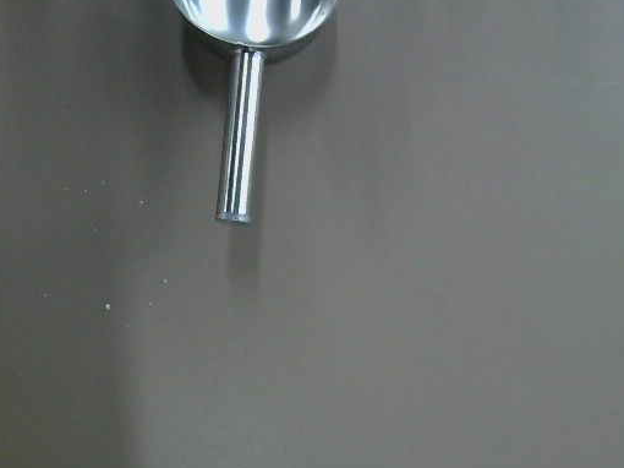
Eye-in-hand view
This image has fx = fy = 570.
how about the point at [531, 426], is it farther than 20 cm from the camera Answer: Yep
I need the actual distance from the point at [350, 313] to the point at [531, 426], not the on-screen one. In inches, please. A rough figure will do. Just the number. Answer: 6
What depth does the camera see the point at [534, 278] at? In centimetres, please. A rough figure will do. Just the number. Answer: 37
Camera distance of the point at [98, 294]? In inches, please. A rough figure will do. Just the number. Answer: 13
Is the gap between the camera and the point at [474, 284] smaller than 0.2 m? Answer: Nope
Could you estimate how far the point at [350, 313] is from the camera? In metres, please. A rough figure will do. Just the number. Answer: 0.36
